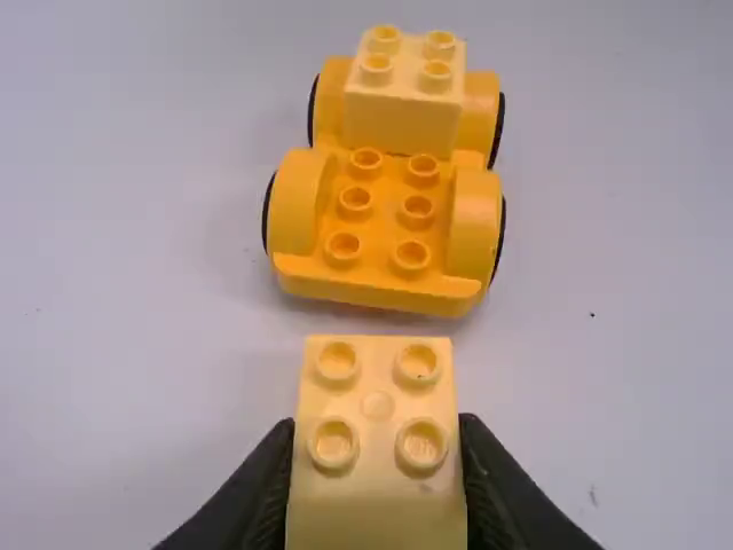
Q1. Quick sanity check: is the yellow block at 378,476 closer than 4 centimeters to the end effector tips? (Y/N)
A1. Y

